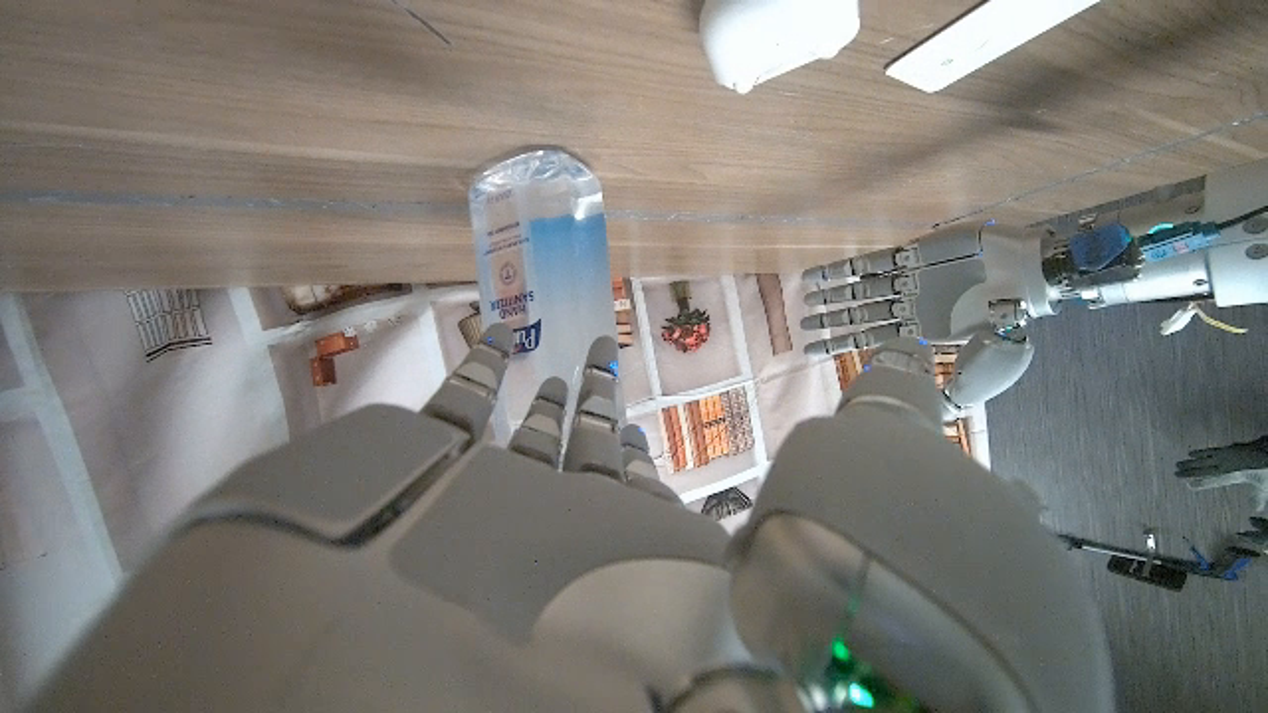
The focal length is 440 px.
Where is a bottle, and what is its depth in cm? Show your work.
Position in the image: (535, 199)
Endpoints: (481, 300), (611, 286)
Size in pixels = √((611 - 481)² + (300 - 286)²) = 131 px
True size ≈ 8.9 cm
Distance from the camera = focal length · true size / size in pixels = 440 · 8.9 / 131 = 29.9 cm
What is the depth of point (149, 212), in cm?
30.6
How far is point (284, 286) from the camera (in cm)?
52.4
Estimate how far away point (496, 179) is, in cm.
29.2
